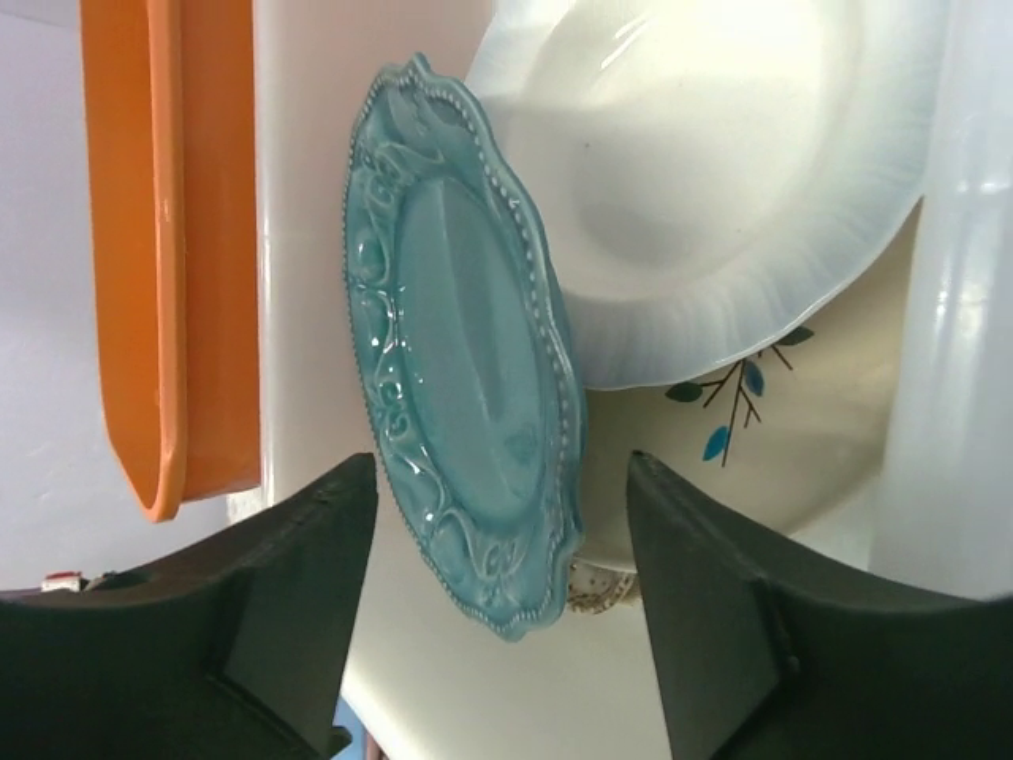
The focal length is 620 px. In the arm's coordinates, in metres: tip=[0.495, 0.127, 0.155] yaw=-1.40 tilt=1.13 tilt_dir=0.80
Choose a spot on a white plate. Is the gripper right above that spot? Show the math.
White plate: pixel (719, 154)
Going straight down, the gripper lands at: (555, 459)
Gap right in the picture ≈ -0.001 m
Gap up in the picture ≈ 0.093 m
Picture right, in the arm's axes = (cos(yaw), sin(yaw)) = (cos(-1.40), sin(-1.40)) = (0.170, -0.985)
Picture up, in the arm's axes = (-sin(yaw), cos(yaw)) = (0.985, 0.170)
Move = gap right × picture right + gap up × picture up = -0.001 × (0.170, -0.985) + 0.093 × (0.985, 0.170) = (0.091, 0.017) m
Goal = tip + move = (0.495, 0.127) + (0.091, 0.017) = (0.586, 0.144) m
Distance to move = √(0.091² + 0.017²) = 0.093 m
Lined up (within 0.02 m)? 0.093 ≥ 0.02, so no
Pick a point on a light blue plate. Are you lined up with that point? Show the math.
Light blue plate: pixel (472, 388)
Going straight down, the gripper lands at: (555, 459)
Gap right in the picture ≈ -0.080 m
Gap up in the picture ≈ 0.014 m
Picture right, in the arm's axes = (cos(yaw), sin(yaw)) = (cos(-1.40), sin(-1.40)) = (0.170, -0.985)
Picture up, in the arm's axes = (-sin(yaw), cos(yaw)) = (0.985, 0.170)
Move = gap right × picture right + gap up × picture up = -0.080 × (0.170, -0.985) + 0.014 × (0.985, 0.170) = (0.000, 0.081) m
Goal = tip + move = (0.495, 0.127) + (0.000, 0.081) = (0.495, 0.208) m
Distance to move = √(0.000² + 0.081²) = 0.081 m
Lined up (within 0.02 m)? 0.081 ≥ 0.02, so no
